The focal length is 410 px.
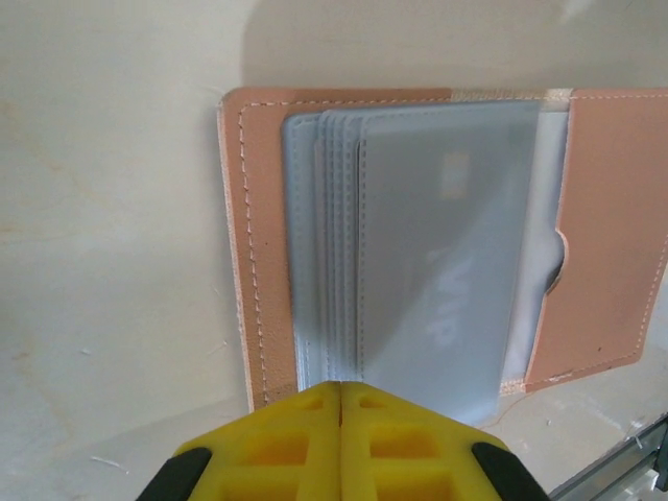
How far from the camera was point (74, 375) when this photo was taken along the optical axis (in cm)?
7.7

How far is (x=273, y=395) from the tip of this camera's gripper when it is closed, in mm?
16

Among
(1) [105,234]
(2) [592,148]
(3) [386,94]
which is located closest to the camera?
(1) [105,234]

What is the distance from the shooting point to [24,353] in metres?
0.072

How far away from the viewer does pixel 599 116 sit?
11.8 centimetres

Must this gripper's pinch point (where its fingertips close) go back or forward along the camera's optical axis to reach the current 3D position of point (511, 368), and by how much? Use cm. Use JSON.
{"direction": "forward", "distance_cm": 4.7}

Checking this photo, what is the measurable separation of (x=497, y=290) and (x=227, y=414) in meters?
0.077

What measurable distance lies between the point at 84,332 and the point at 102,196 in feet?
0.085

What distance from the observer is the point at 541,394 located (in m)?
0.179

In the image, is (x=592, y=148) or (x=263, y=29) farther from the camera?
(x=592, y=148)

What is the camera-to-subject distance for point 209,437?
67 millimetres

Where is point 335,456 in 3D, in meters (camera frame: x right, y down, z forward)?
(0.000, 0.031, 0.061)

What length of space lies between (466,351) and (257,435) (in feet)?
0.219

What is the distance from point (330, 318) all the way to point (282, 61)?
0.054m

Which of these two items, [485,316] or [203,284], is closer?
[203,284]

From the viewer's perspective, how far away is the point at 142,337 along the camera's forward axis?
82mm

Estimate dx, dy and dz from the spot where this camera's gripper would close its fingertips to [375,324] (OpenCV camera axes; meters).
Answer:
(0.008, -0.018, 0.001)

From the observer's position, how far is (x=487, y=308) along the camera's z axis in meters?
0.113

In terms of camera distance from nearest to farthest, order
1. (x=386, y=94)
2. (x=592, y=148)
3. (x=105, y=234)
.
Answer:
1. (x=105, y=234)
2. (x=386, y=94)
3. (x=592, y=148)

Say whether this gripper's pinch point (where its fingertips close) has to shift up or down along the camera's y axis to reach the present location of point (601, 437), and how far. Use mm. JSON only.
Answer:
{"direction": "down", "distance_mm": 73}

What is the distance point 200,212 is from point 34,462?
58 mm

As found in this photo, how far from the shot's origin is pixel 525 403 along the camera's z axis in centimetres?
17.4

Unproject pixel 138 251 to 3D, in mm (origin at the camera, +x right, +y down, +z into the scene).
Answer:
(-37, 0, 77)

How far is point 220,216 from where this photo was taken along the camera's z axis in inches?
3.25

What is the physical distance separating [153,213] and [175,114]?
1.8 centimetres

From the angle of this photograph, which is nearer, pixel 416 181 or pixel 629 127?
pixel 416 181

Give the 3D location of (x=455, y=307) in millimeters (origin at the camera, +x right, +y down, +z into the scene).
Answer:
(31, 15, 106)
